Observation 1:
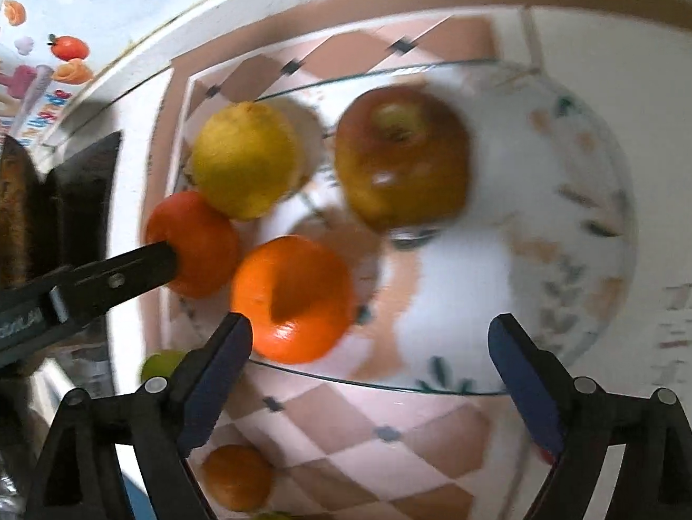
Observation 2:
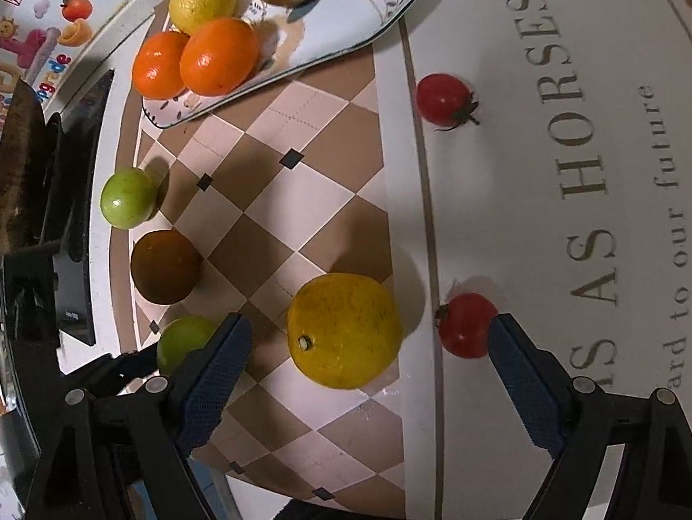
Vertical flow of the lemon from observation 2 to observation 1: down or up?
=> Up.
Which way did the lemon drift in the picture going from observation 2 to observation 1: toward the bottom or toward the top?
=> Toward the top.
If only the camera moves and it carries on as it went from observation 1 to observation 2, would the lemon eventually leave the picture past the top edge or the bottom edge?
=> The bottom edge.
